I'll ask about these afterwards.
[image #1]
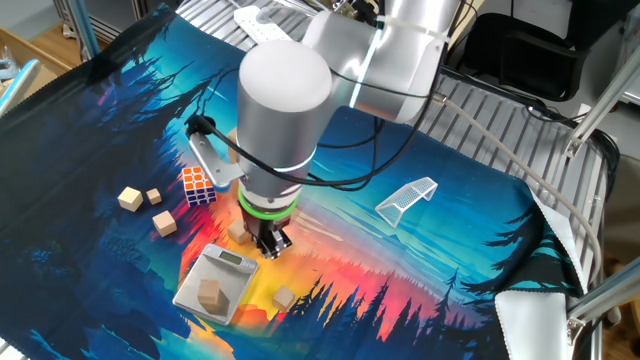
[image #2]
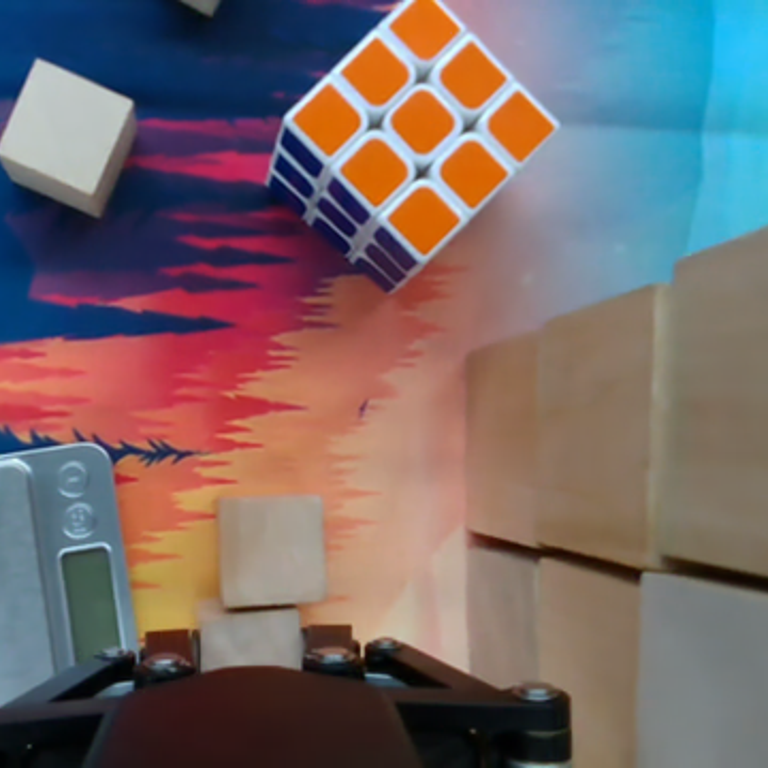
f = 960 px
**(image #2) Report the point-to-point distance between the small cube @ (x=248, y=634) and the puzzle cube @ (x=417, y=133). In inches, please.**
5.7 inches

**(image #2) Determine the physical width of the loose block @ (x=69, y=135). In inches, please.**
1.3 inches

